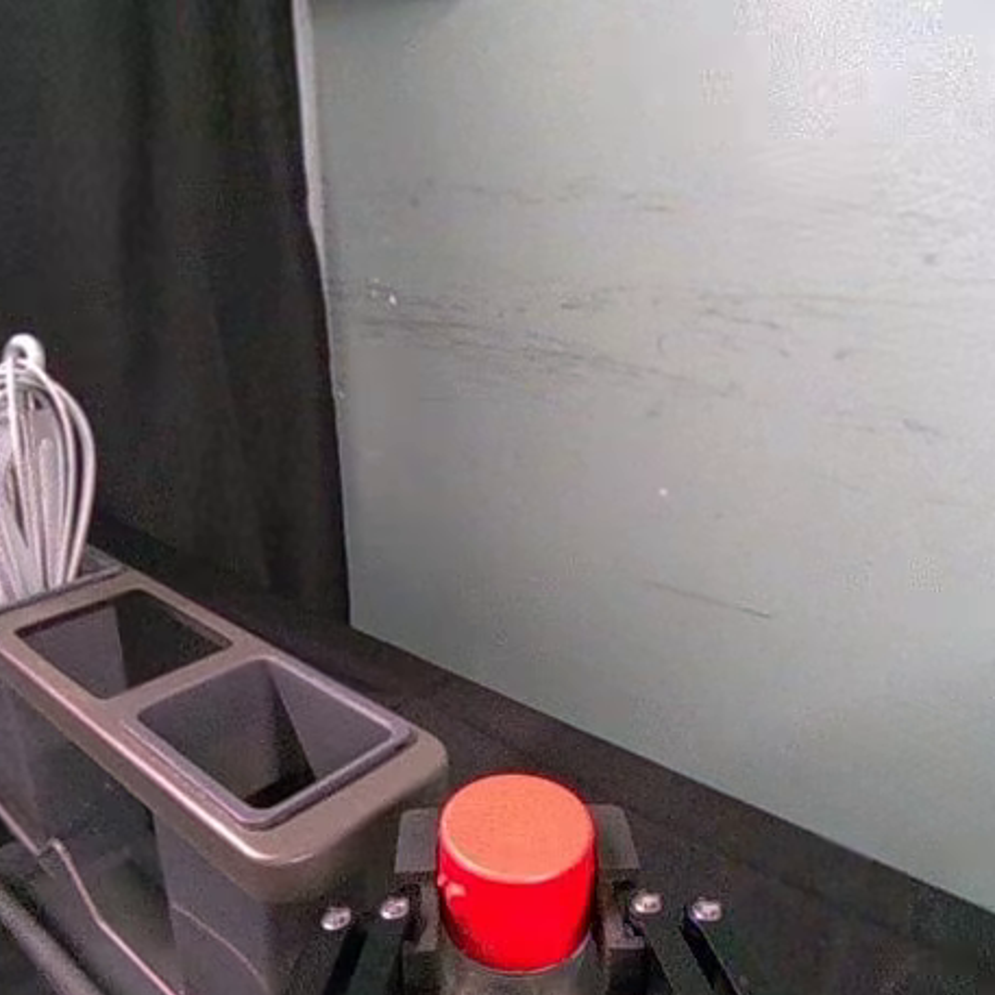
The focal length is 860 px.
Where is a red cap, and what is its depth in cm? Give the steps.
Location: (512, 874)
Edge pixels: (517, 774), (517, 974)
Apparent size = 974 - 774 = 200 px
Physical size ≈ 3.2 cm
Depth = focal length * physical size / apparent size = 860 * 3.2 / 200 = 13.8 cm
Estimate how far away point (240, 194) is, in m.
0.880
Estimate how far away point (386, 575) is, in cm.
103.5
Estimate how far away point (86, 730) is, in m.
0.230
